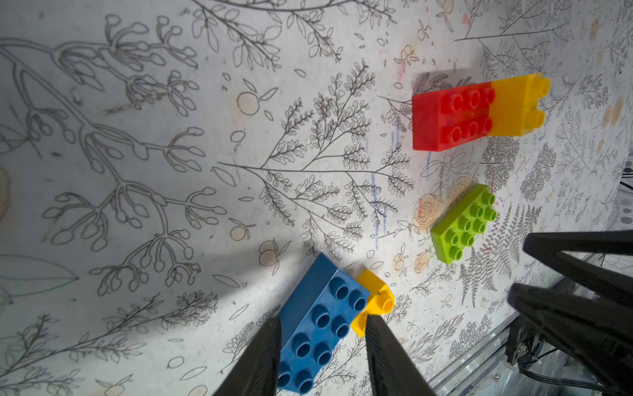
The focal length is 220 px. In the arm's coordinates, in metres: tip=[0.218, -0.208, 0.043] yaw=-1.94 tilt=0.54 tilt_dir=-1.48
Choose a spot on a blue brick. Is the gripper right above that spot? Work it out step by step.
Blue brick: at (322, 337)
Where the gripper would land: (298, 292)
Offset right in the picture ≈ 0.009 m
Offset up in the picture ≈ -0.023 m
Picture right, in the arm's axes = (cos(yaw), sin(yaw)) = (cos(-1.94), sin(-1.94)) = (-0.361, -0.933)
Picture up, in the arm's axes = (-sin(yaw), cos(yaw)) = (0.933, -0.361)
Move = offset right × picture right + offset up × picture up = 0.009 × (-0.361, -0.933) + (-0.023) × (0.933, -0.361) = (-0.025, 0.000) m
Goal = tip + move = (0.218, -0.208) + (-0.025, 0.000) = (0.193, -0.208) m
Distance to move = √((-0.025)² + 0.000²) = 0.025 m
Lined up (within 0.02 m)? 0.025 ≥ 0.02, so no
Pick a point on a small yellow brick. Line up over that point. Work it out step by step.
Small yellow brick: at (375, 300)
Where the gripper would land: (298, 292)
Offset right in the picture ≈ 0.044 m
Offset up in the picture ≈ -0.015 m
Picture right, in the arm's axes = (cos(yaw), sin(yaw)) = (cos(-1.94), sin(-1.94)) = (-0.361, -0.933)
Picture up, in the arm's axes = (-sin(yaw), cos(yaw)) = (0.933, -0.361)
Move = offset right × picture right + offset up × picture up = 0.044 × (-0.361, -0.933) + (-0.015) × (0.933, -0.361) = (-0.030, -0.036) m
Goal = tip + move = (0.218, -0.208) + (-0.030, -0.036) = (0.188, -0.244) m
Distance to move = √((-0.030)² + (-0.036)²) = 0.047 m
Lined up before moving (within 0.02 m)? 0.047 ≥ 0.02, so no
